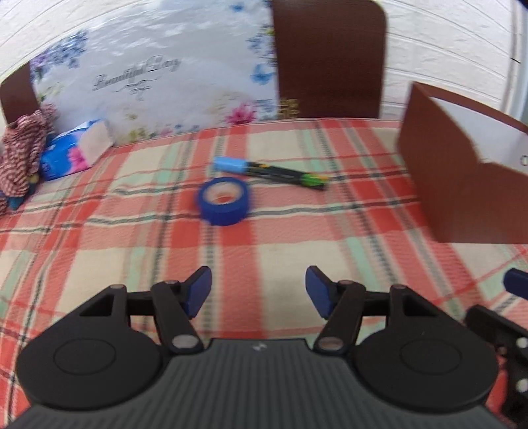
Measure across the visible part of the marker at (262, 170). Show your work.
Actual size: about 14.3 cm
Opposite edges: (212, 161), (327, 183)
Apparent size = sqrt((327 - 212)^2 + (183 - 161)^2) = 117 px
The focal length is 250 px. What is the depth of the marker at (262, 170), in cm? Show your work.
Distance = focal length * actual size / apparent size = 250 * 14.3 / 117 = 30.6 cm
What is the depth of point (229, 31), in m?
0.318
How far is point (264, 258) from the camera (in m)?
0.213
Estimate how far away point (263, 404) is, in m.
0.040
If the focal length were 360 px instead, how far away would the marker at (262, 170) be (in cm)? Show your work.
Distance = focal length * actual size / apparent size = 360 * 14.3 / 117 = 44.0 cm
